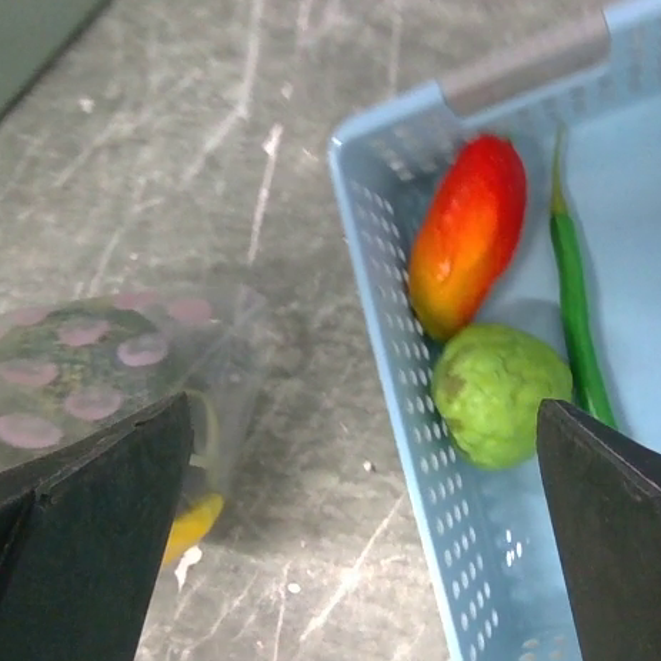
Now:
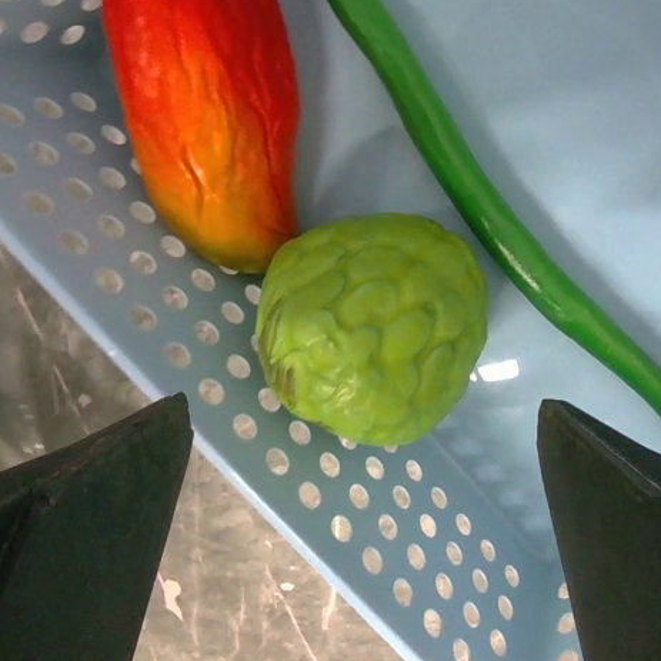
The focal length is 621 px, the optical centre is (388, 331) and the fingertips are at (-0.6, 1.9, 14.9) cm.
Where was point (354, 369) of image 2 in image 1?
[502, 393]
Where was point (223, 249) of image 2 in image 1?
[435, 313]
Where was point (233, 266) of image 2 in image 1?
[426, 328]
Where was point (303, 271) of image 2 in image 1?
[489, 337]
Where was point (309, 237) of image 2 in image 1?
[490, 326]
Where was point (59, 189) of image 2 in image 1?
[374, 239]
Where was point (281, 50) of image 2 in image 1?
[514, 233]
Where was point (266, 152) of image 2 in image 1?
[486, 277]
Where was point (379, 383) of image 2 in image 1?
[510, 407]
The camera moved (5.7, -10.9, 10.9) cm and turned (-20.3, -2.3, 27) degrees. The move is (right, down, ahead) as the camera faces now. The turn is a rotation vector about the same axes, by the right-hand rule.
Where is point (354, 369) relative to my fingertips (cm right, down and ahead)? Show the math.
In image 1: (502, 393)
Lens distortion: small
With the camera's turn undone = (502, 393) rotated by (20.3, 2.3, -27) degrees = (496, 108)
Shift in y = 108 - 369 = -261 px
Pixels from centre = 108 - 331 = -223 px
Depth = (focal length * move down - pixels from centre * move ahead) / shift = (621 * (-10.9) - (-223) * 10.9) / (-261) = (-6768.9 - (-2430.7)) / (-261) = -4338.2 / (-261) = 16.6 cm
Right of the camera = (x - centre x) * depth / focal length = (354 - 388) * 16.6 / 621 = -0.9 cm
Down from the camera = (y - centre y) * depth / focal length = (369 - 331) * 16.6 / 621 = 1.0 cm
Offset = (right, down, depth) - fingertips = (-0.9, 1.0, 16.6) - (-0.6, 1.9, 14.9) = (-0.3, -0.9, 1.7) cm
Would the fingertips close on that exact spot? no
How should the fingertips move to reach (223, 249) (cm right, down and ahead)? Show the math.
In image 1: (435, 313)
Lens distortion: small
With the camera's turn undone = (435, 313) rotated by (20.3, 2.3, -27) degrees = (396, 61)
Shift in y = 61 - 249 = -188 px
Pixels from centre = 61 - 331 = -270 px
Depth = (focal length * move down - pixels from centre * move ahead) / shift = (621 * (-10.9) - (-270) * 10.9) / (-188) = (-6768.9 - (-2943)) / (-188) = -3825.9 / (-188) = 20.4 cm
Right of the camera = (x - centre x) * depth / focal length = (223 - 388) * 20.4 / 621 = -5.4 cm
Down from the camera = (y - centre y) * depth / focal length = (249 - 331) * 20.4 / 621 = -2.7 cm
Offset = (right, down, depth) - fingertips = (-5.4, -2.7, 20.4) - (-0.6, 1.9, 14.9) = (-4.8, -4.6, 5.5) cm
Would the fingertips close on that exact spot? no
